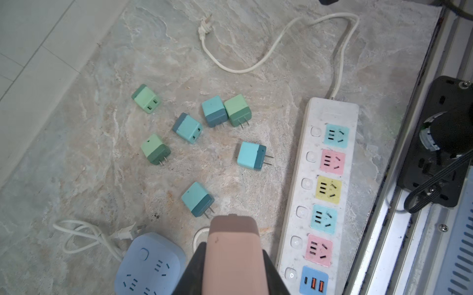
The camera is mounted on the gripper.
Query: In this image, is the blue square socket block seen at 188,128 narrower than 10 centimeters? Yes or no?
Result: Yes.
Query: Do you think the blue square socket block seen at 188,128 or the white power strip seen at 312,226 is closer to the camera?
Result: Closer: the white power strip
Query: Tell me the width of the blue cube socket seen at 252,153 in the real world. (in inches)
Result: I'd put it at 1.8 inches.
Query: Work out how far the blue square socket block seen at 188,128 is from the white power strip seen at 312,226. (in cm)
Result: Around 26.4 centimeters.
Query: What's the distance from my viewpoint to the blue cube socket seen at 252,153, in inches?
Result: I'd say 11.4 inches.
